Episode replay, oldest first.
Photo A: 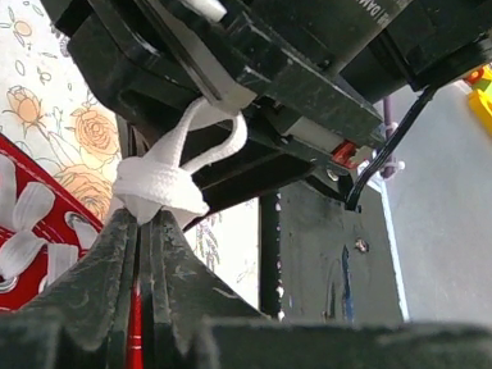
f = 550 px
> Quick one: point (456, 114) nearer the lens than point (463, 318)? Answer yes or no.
no
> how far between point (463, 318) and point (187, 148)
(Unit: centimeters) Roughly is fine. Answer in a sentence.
They're about 38 cm apart.
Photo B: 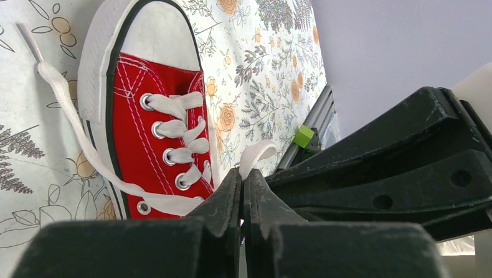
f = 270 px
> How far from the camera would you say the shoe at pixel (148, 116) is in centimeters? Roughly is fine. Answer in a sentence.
It's 15 cm away.
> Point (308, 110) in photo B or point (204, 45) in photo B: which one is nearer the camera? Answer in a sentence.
Point (204, 45) in photo B is nearer the lens.
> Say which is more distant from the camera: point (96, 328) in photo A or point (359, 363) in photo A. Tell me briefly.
Point (96, 328) in photo A, I'd say.
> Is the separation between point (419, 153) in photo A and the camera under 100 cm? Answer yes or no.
yes
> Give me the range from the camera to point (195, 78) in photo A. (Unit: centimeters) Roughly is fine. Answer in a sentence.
I'd say 11 cm.
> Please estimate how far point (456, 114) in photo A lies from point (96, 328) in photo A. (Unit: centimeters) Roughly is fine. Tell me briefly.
Just about 72 cm.
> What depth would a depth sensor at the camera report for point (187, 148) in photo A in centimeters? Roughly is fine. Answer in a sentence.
It's 17 cm away.
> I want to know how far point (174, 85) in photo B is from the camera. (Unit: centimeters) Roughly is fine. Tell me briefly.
About 17 cm from the camera.
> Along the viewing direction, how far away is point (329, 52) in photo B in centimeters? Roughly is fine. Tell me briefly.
Roughly 66 cm.
